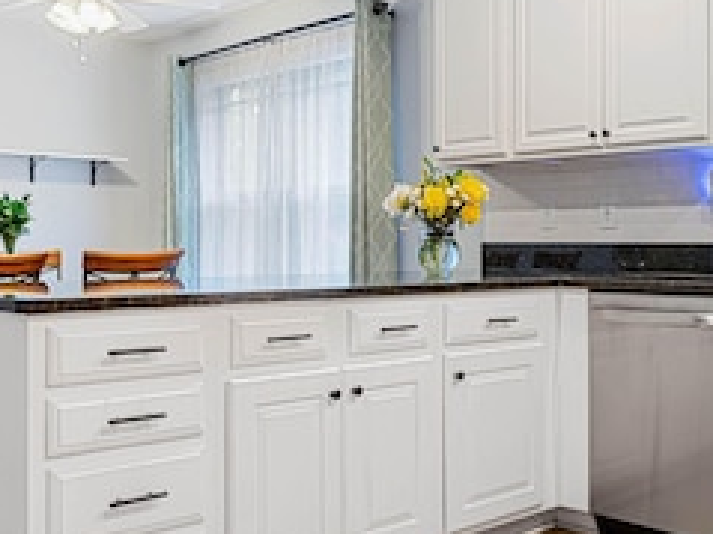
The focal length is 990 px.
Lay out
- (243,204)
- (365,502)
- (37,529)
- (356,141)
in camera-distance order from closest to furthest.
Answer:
(37,529)
(365,502)
(356,141)
(243,204)

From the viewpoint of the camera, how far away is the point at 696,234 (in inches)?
143

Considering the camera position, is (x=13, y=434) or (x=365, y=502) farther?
(x=365, y=502)

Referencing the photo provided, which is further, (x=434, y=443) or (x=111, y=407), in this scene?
(x=434, y=443)

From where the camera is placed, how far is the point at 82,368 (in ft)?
7.52

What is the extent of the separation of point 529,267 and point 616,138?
85 centimetres

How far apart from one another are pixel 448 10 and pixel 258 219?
2147 mm

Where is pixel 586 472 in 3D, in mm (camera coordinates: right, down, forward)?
(806, 717, 3384)

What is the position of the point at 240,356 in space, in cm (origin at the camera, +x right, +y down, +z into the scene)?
(-29, 23, 258)

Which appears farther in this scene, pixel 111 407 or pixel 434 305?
pixel 434 305

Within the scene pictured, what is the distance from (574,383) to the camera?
341 cm

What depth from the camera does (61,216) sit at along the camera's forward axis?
669 cm

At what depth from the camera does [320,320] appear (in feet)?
9.04

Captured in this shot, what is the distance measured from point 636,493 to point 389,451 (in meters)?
0.89

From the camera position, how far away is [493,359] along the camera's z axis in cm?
325

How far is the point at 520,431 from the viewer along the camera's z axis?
11.0ft

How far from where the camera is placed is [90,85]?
6697 mm

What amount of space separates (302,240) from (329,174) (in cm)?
42

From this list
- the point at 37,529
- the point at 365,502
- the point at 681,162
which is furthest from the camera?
the point at 681,162

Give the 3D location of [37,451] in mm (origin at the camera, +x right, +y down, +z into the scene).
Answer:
(-683, 402, 2244)

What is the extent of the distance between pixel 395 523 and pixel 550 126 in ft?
5.47

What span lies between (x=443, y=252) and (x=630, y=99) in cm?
88

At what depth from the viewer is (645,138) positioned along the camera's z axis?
3.45m
